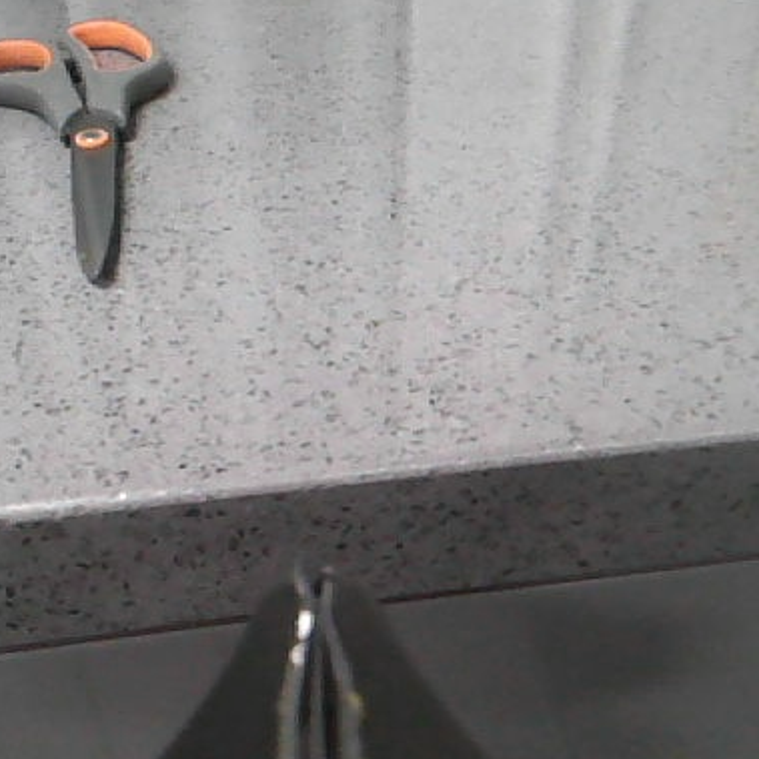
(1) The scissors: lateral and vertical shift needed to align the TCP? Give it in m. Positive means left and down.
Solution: [0.084, -0.046]
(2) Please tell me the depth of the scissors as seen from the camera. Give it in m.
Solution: 0.369
